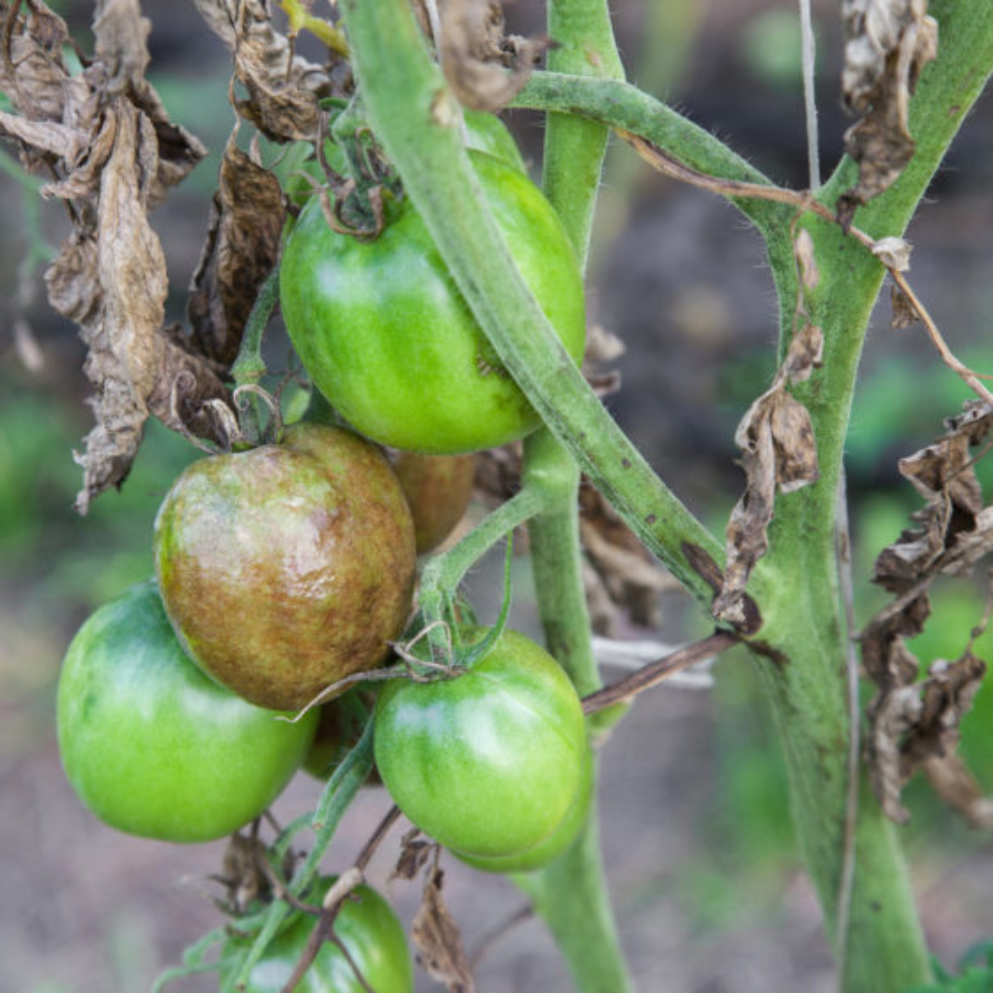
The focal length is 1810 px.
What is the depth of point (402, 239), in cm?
38.4
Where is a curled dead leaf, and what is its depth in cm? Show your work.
Location: (769, 469)
Endpoints: (726, 618), (811, 324)
Apparent size = √((811 − 726)² + (618 − 324)²) = 306 px
True size ≈ 6.8 cm
Distance = focal length × true size / apparent size = 1810 × 6.8 / 306 = 40.2 cm
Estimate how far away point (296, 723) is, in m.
0.438
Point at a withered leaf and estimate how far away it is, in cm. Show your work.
Location: (117, 303)
Endpoints: (110, 487), (121, 98)
Apparent size = √((121 − 110)² + (487 − 98)²) = 389 px
True size ≈ 8.9 cm
Distance = focal length × true size / apparent size = 1810 × 8.9 / 389 = 41.4 cm
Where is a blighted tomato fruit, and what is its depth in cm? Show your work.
Location: (289, 561)
Endpoints: (232, 689), (346, 431)
Apparent size = √((346 − 232)² + (689 − 431)²) = 282 px
True size ≈ 6.2 cm
Distance = focal length × true size / apparent size = 1810 × 6.2 / 282 = 39.8 cm
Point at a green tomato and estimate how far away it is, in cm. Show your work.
Location: (422, 319)
Endpoints: (298, 351), (581, 280)
Apparent size = √((581 − 298)² + (351 − 280)²) = 292 px
True size ≈ 6.3 cm
Distance = focal length × true size / apparent size = 1810 × 6.3 / 292 = 39.1 cm
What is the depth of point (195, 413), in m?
0.425
